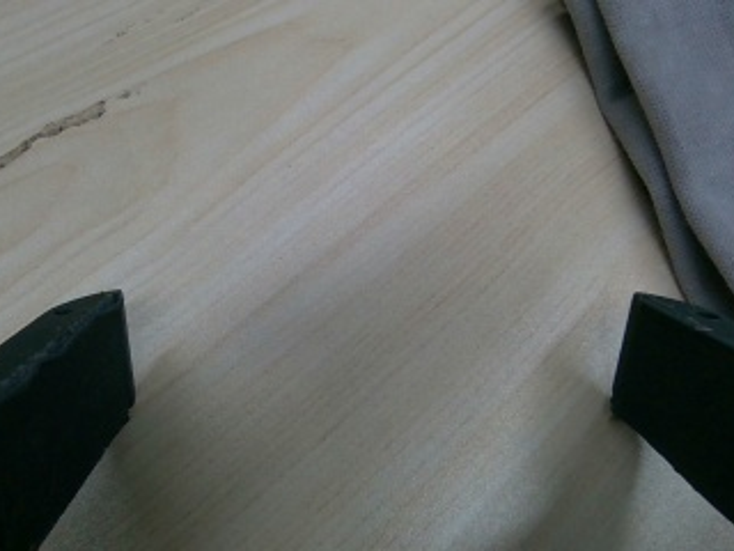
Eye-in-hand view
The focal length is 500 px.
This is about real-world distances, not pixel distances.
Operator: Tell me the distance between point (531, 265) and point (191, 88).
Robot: approx 100 mm
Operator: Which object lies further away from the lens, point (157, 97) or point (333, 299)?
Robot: Probably point (157, 97).
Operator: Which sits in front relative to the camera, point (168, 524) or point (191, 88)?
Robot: It's point (168, 524).
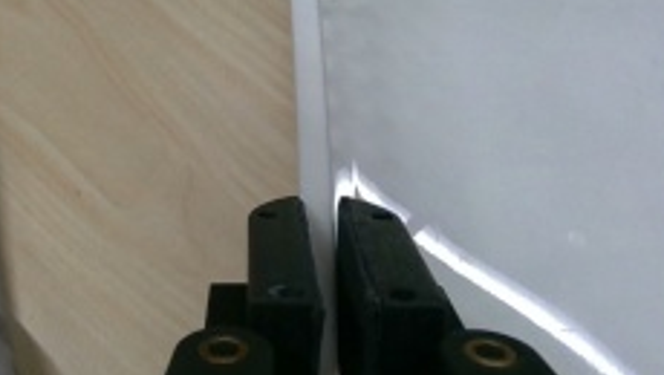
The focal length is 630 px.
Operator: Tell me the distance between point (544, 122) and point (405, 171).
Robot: approx 47 mm
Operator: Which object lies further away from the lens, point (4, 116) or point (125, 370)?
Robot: Probably point (4, 116).
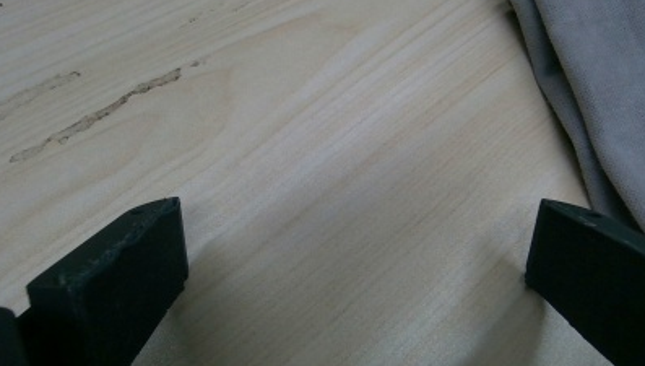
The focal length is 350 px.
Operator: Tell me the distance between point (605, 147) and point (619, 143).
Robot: approx 4 mm
